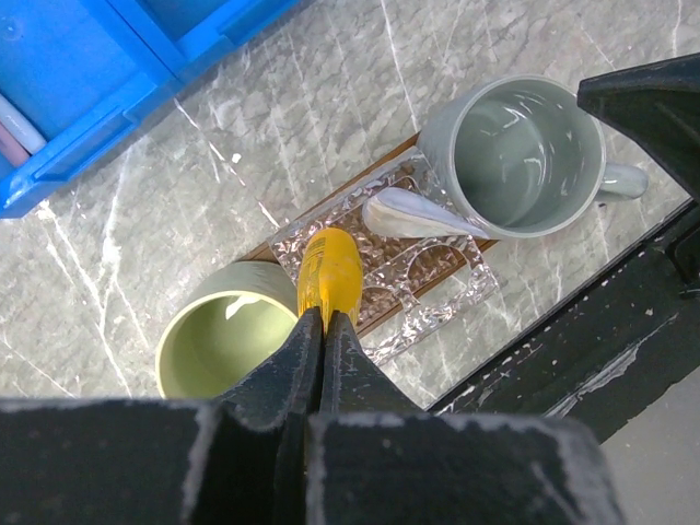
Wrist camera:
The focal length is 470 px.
Could you check if the surface at x=37, y=361 is closer to the camera than 50 cm? yes
camera to the surface at x=270, y=340 distance pls
Give it in centimeters. No need to be exact. 35 cm
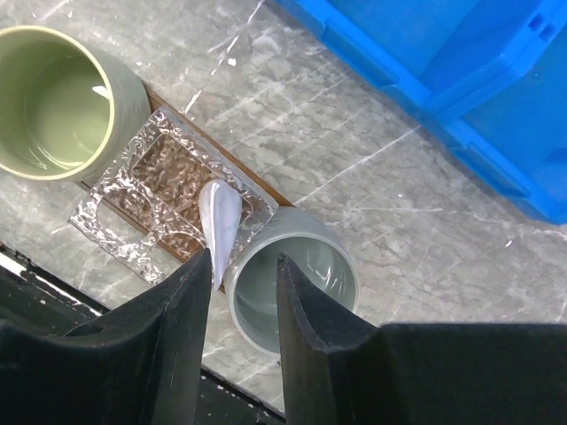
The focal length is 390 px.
Could you check if the surface at x=486, y=271 is closer to the camera than 70 cm? yes
camera to the surface at x=515, y=364 distance pls
Give it in centimeters. No need to be exact. 3 cm
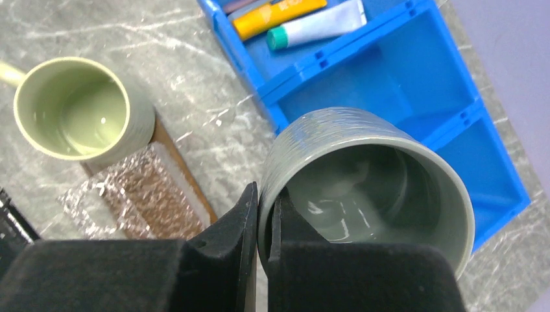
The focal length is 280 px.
Could you check if the surface at x=49, y=160 is closer to the camera than 80 cm? yes
camera to the surface at x=225, y=28 distance pls
Give it in centimeters. No need to be exact. 34 cm
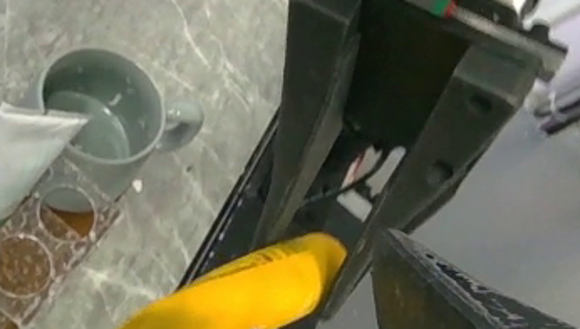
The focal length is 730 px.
Could you check if the surface at x=104, y=326 is closer to the camera than 92 cm? yes
camera to the surface at x=351, y=309 distance pls
Give it in centimeters. No need to be exact. 66 cm
